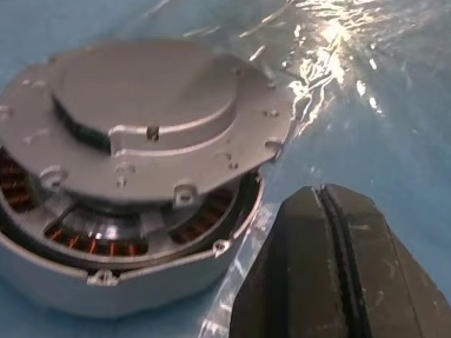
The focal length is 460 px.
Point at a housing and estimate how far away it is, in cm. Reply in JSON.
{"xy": [104, 262], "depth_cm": 12.0}
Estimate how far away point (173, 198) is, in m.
0.118
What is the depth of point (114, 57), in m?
0.146
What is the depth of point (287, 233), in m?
0.076
